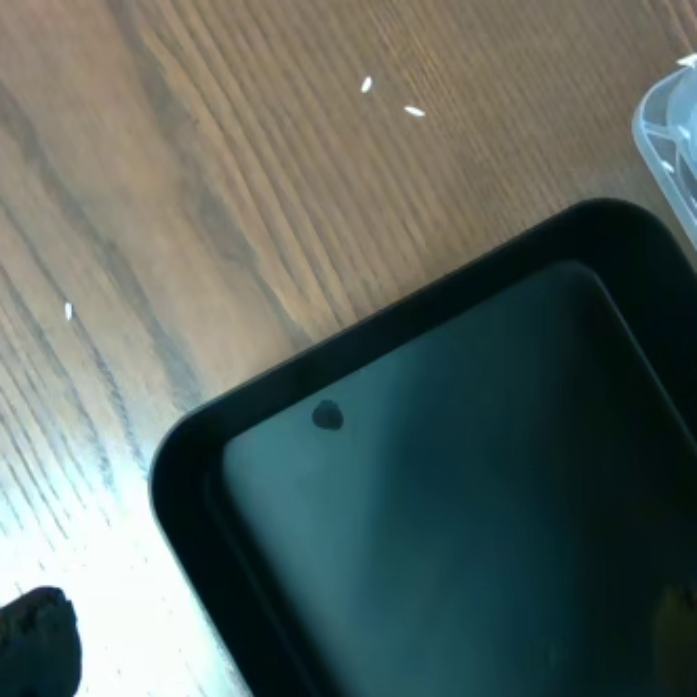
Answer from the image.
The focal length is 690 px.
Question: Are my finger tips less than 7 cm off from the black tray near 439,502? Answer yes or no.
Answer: no

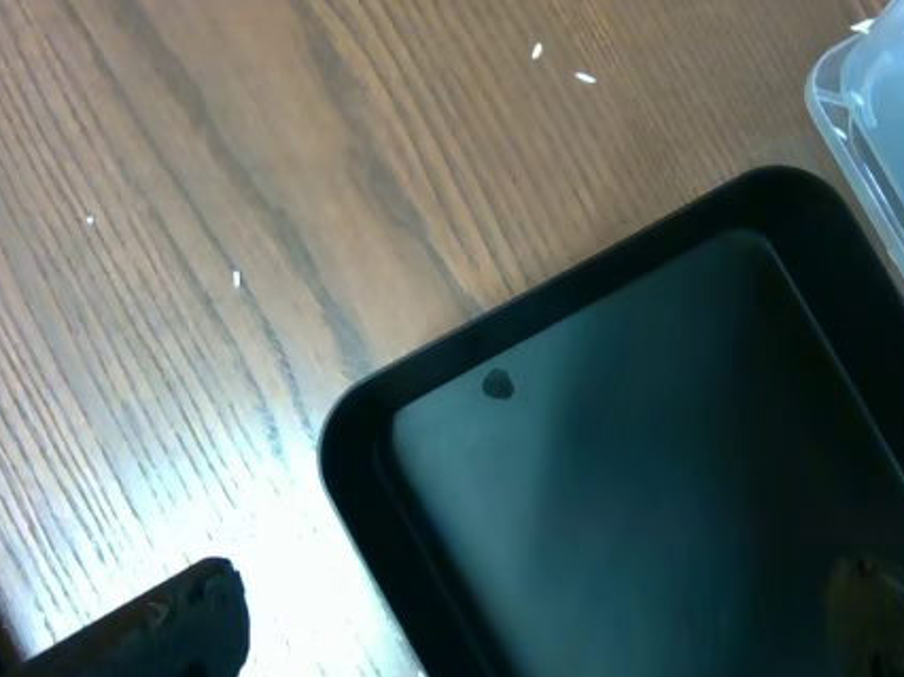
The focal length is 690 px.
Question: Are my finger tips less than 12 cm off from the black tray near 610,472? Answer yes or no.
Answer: no

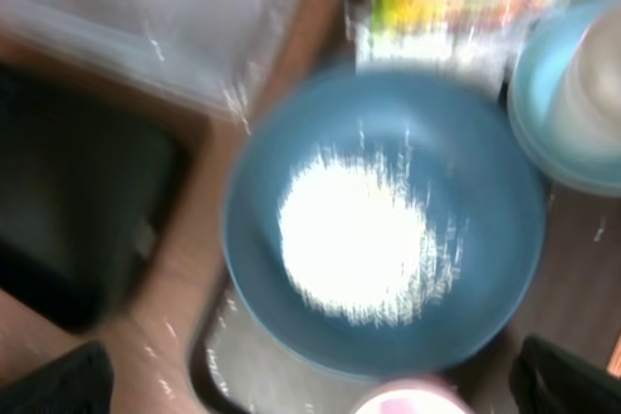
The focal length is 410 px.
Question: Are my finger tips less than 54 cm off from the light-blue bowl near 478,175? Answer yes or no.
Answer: yes

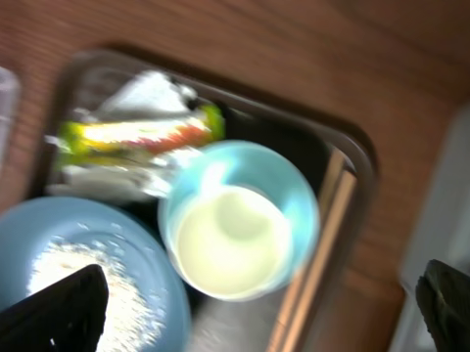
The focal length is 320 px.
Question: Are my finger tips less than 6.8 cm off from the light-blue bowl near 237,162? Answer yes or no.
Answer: no

